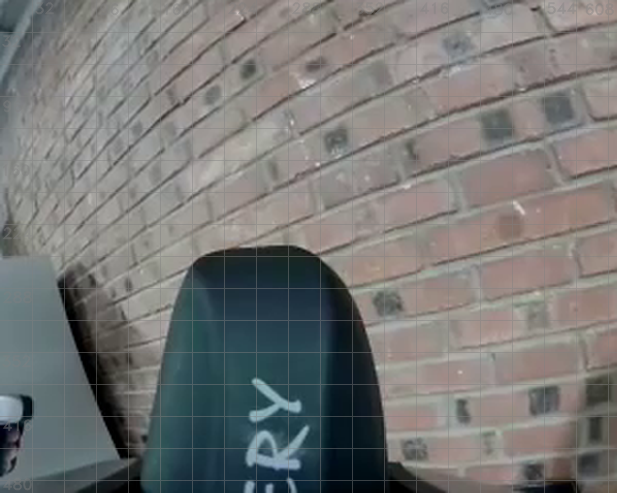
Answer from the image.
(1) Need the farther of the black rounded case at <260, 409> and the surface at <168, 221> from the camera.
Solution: the surface at <168, 221>
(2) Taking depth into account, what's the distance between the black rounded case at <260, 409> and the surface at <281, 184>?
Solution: around 43.8 cm
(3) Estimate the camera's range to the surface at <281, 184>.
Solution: around 49.0 cm
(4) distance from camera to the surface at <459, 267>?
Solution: around 39.4 cm
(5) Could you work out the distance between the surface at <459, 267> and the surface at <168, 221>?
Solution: around 52.5 cm
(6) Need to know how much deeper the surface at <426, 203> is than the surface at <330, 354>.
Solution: around 32.1 cm
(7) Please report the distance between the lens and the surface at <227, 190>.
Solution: around 53.2 cm
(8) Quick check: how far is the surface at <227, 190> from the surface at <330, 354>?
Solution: around 48.5 cm
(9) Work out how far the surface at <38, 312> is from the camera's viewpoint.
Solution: around 62.3 cm
